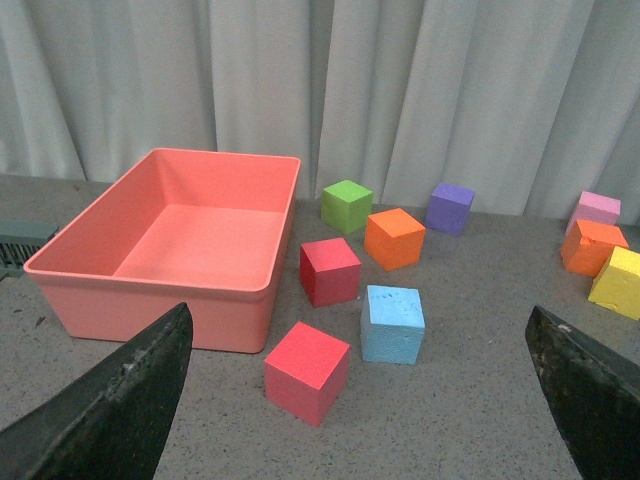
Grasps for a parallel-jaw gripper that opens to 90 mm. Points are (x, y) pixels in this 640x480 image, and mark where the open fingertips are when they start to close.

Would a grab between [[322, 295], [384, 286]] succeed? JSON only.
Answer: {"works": false, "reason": "finger_hits_object"}

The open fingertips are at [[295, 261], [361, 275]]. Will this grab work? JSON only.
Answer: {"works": true}

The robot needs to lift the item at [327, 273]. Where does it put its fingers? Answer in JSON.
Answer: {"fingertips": [[296, 264], [363, 278]]}

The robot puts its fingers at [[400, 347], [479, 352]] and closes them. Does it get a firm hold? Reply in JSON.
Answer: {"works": false, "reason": "finger_hits_object"}

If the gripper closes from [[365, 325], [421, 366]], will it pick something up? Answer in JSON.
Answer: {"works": false, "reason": "finger_hits_object"}

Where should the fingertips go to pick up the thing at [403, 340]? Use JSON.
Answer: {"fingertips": [[352, 326], [428, 331]]}

